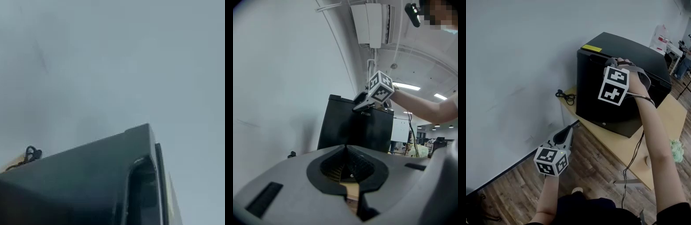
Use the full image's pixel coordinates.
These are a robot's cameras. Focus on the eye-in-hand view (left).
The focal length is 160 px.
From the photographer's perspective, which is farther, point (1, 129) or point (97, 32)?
point (1, 129)

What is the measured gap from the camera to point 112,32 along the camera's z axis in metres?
0.44

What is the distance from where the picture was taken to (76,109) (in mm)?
513

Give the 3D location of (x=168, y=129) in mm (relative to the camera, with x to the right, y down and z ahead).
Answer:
(165, 44, 456)

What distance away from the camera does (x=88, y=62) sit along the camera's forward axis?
47.5 centimetres

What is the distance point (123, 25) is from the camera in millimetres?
431

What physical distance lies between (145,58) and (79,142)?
34.0 cm

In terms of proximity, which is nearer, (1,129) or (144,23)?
(144,23)

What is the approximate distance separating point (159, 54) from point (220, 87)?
181 mm

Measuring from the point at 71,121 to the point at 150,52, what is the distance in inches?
12.55

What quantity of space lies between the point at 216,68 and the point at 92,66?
335 mm

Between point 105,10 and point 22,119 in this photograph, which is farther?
point 22,119

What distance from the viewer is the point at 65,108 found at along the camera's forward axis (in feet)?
1.71

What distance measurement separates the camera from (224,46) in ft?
1.24

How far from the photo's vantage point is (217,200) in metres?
0.45

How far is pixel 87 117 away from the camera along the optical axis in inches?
20.13

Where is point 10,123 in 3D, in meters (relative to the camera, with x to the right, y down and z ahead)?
(-0.431, 0.031, 0.601)
